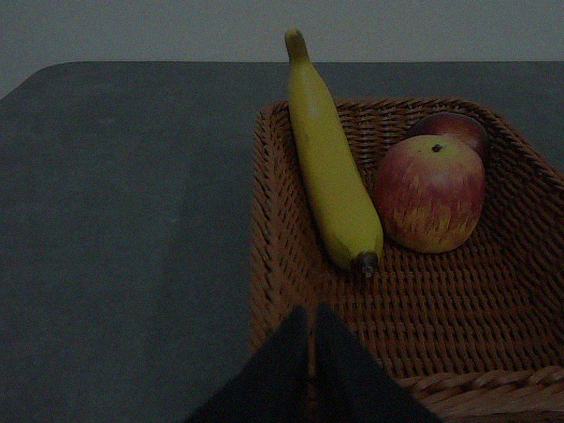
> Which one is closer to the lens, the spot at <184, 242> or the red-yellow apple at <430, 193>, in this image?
It looks like the red-yellow apple at <430, 193> is nearer.
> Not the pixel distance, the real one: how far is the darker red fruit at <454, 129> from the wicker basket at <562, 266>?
Roughly 12.3 cm in a straight line.
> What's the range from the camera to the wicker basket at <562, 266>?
Around 26.9 cm.
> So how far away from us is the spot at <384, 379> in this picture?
It's roughly 8.4 cm from the lens.
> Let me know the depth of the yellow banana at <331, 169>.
Depth: 32.6 cm.
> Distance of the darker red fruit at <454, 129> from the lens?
Maybe 34.4 cm.
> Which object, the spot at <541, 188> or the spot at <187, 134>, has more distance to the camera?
The spot at <187, 134>, by depth.
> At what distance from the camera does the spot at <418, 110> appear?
42.1 cm.
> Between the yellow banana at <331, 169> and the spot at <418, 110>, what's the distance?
Straight line: 14.2 cm.
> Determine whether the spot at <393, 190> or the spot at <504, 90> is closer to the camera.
Looks like the spot at <393, 190>.
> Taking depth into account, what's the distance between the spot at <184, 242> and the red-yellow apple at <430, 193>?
Roughly 17.4 cm.
